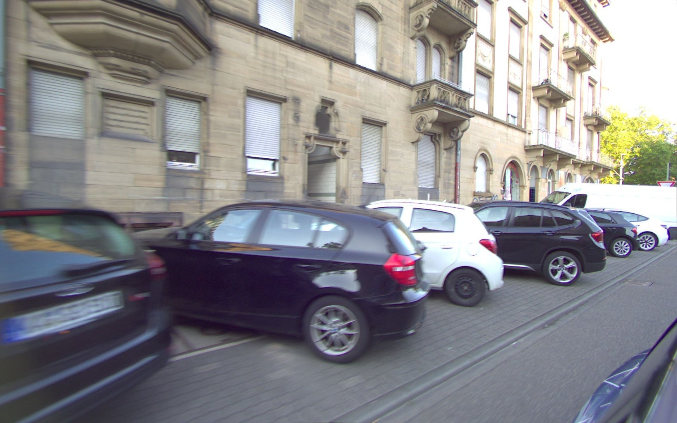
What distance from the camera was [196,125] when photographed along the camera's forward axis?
8477 mm

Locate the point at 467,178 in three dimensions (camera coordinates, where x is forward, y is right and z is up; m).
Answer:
(16.07, 6.12, 1.26)

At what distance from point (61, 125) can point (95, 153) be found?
2.47 ft

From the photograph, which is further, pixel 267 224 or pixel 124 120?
pixel 124 120

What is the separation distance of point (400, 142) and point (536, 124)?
12889 mm

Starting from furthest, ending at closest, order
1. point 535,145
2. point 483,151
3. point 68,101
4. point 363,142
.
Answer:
point 535,145, point 483,151, point 363,142, point 68,101

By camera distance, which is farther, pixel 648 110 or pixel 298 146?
pixel 648 110

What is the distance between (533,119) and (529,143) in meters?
1.80

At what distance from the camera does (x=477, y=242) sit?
5.10 m

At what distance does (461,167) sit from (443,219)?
435 inches

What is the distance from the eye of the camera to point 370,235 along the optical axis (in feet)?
10.9

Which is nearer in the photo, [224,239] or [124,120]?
[224,239]

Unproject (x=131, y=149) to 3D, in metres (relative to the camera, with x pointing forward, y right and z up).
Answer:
(7.37, -4.26, 1.17)

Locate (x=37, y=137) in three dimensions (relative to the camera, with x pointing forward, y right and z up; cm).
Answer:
(670, -568, 129)

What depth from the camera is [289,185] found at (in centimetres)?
991

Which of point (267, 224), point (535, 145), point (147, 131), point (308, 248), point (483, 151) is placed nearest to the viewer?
point (267, 224)

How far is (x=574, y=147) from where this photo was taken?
2275cm

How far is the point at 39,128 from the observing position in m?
6.58

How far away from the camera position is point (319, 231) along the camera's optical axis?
11.0ft

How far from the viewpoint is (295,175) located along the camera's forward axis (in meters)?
10.0

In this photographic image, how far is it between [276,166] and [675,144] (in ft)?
280

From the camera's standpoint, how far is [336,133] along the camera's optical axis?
11.0 meters

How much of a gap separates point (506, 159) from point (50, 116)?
1881cm
